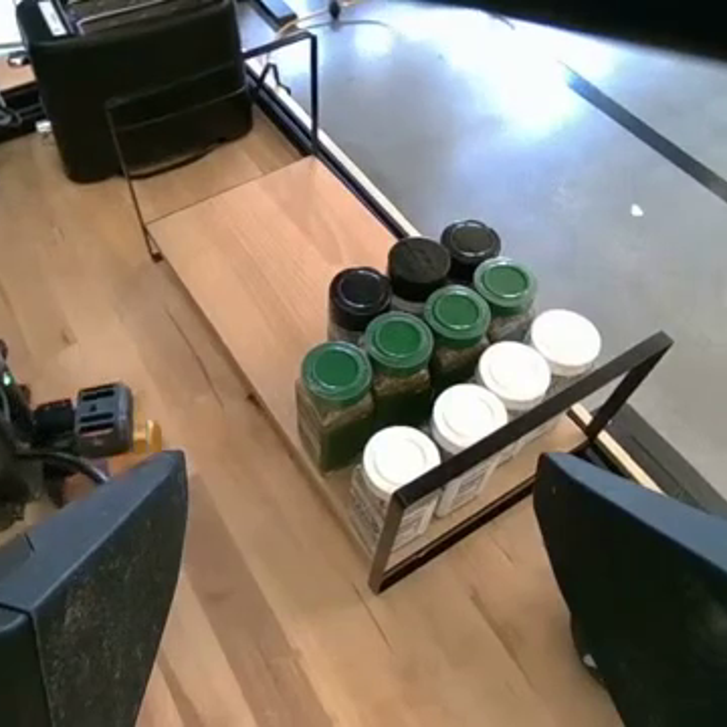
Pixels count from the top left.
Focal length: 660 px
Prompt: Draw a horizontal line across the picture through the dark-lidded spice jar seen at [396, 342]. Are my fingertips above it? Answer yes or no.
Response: no

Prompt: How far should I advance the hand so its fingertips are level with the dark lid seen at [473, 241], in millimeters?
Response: about 379 mm

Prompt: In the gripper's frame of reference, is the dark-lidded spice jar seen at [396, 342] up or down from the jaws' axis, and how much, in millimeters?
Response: 77 mm down

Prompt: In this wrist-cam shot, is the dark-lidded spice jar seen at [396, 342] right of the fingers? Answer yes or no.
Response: yes

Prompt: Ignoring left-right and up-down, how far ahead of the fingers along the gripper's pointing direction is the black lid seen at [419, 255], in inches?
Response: about 14.3 in

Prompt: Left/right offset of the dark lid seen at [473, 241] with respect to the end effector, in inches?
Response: 4.4 in to the right

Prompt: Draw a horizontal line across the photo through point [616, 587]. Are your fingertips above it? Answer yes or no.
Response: yes

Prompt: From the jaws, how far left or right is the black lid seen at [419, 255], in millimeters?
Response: 70 mm to the right

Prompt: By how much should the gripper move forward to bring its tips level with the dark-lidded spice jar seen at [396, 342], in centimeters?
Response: about 30.6 cm

